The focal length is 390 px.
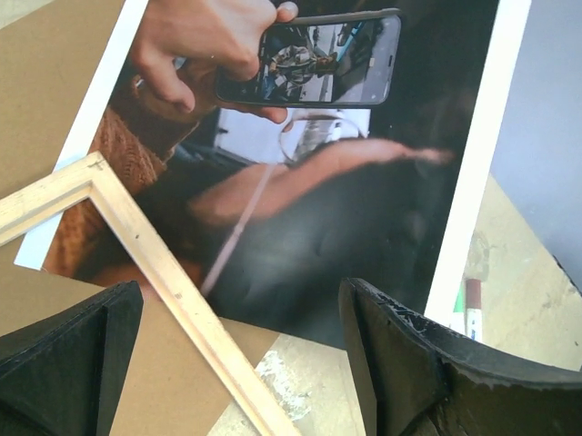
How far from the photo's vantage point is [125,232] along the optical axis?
0.833 feet

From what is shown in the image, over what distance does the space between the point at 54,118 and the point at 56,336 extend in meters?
0.23

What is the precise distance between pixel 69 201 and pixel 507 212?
1.508 ft

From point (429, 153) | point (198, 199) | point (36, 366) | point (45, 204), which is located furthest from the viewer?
point (198, 199)

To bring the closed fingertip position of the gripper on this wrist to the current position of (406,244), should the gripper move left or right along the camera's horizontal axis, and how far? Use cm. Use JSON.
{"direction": "right", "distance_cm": 9.5}

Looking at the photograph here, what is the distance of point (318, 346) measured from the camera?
0.32 metres

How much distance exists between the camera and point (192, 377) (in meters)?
0.27

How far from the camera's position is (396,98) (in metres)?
0.27

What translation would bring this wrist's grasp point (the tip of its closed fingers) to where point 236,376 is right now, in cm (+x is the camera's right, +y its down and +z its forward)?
(-1.9, 8.3, 12.0)

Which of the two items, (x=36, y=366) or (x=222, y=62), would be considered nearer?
(x=36, y=366)

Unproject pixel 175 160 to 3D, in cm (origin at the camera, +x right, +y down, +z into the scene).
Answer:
(-8.8, -4.4, 29.1)

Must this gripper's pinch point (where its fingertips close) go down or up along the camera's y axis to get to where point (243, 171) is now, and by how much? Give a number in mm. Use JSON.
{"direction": "up", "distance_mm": 61}

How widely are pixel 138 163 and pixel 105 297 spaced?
0.622 feet

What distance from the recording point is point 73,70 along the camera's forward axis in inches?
10.98

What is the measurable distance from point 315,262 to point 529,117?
0.32 metres

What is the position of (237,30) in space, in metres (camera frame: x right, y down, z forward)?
(-0.042, -0.146, 0.301)

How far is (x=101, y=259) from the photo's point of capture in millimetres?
257

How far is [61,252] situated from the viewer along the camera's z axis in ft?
0.81

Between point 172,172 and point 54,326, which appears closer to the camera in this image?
point 54,326

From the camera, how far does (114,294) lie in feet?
0.40

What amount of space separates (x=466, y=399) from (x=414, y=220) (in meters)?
0.20

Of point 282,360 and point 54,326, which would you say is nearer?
point 54,326

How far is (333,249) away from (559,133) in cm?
31.6

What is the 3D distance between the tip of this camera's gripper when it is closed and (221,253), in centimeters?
14.1

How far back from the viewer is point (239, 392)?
10.85 inches

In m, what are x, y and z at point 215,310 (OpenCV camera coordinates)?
(-0.056, 0.068, 0.285)

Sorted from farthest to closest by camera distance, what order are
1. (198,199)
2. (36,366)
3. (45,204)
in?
(198,199), (45,204), (36,366)
